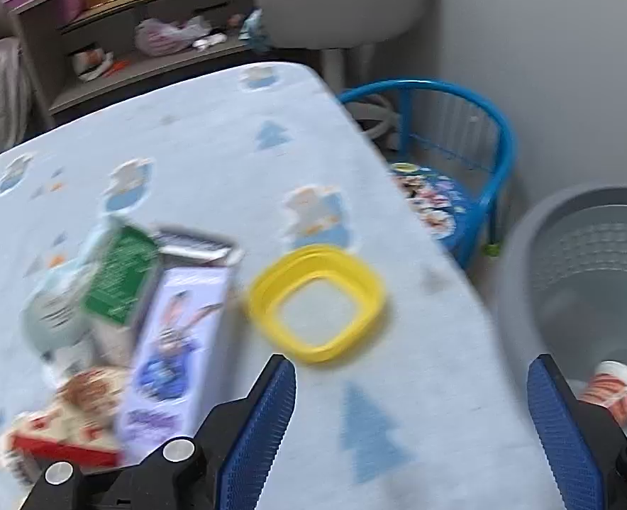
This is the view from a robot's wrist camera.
From the viewpoint of this photo, the spot at pixel 545,162 is 0.625 m away.
From the viewpoint of this photo, the spot at pixel 570,161 is 0.565 m away.
From the viewpoint of this photo, the spot at pixel 523,304 is 0.211 m away.
From the viewpoint of this photo, the spot at pixel 401,88 is 0.746 m away.
